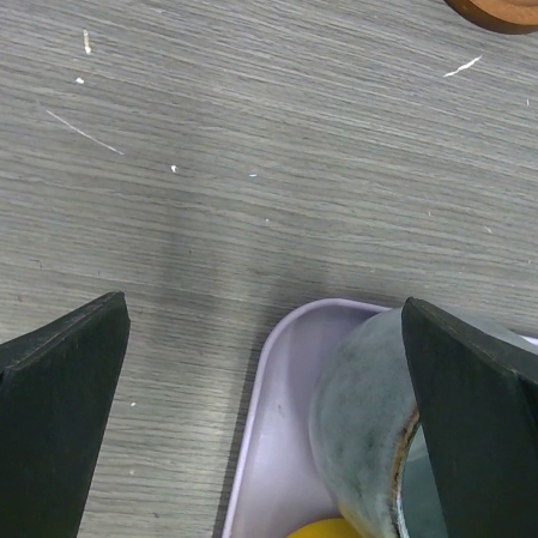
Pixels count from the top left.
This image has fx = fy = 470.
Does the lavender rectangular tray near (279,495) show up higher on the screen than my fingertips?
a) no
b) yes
a
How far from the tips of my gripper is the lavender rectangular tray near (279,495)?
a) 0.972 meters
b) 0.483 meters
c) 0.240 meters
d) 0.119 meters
d
